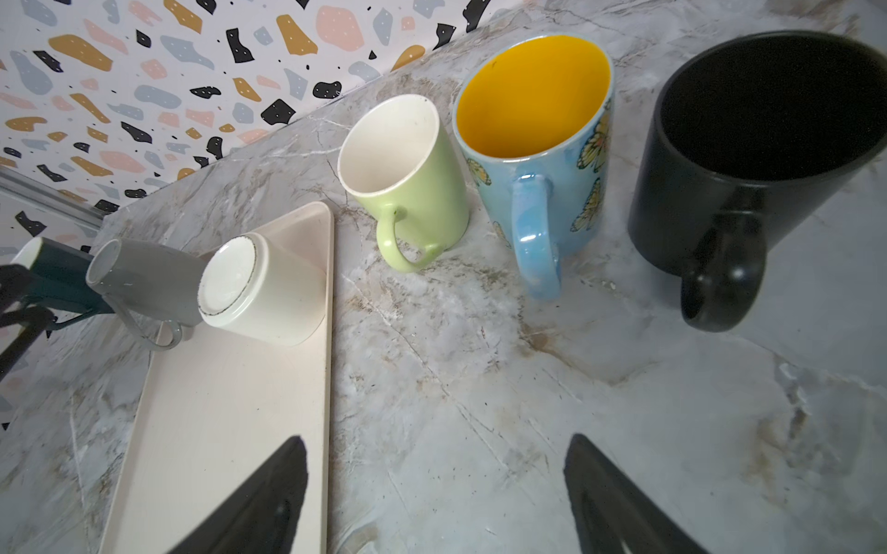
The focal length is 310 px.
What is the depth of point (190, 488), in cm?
30.3
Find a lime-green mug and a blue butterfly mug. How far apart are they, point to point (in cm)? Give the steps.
Lime-green mug: pixel (398, 166), depth ≈ 26.5 cm
Blue butterfly mug: pixel (534, 105), depth ≈ 20.7 cm
Gap in the image plane ≈ 9.9 cm
Depth gap = 26.5 - 20.7 = 5.8 cm
Straight-line distance = √(gap in the image plane² + depth gap²) = √(9.9² + 5.8²) = 11.5 cm
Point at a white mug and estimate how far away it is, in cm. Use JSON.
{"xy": [263, 289], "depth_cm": 25.5}
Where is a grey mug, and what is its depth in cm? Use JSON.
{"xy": [143, 275], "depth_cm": 33.0}
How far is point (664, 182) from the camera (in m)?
0.156
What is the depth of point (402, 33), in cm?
42.4
